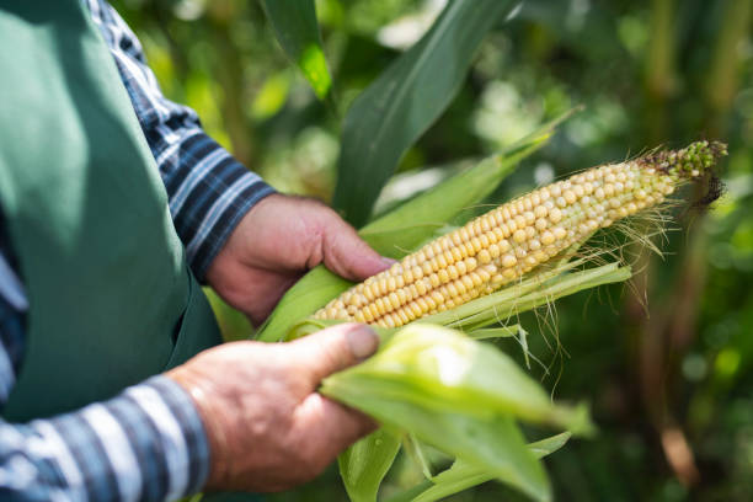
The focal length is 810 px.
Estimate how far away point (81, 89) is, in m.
0.319
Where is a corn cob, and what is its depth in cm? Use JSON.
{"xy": [518, 238], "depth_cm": 39.3}
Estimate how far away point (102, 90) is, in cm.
32.7
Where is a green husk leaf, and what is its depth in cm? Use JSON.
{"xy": [406, 227], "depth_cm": 46.1}
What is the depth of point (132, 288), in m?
0.332
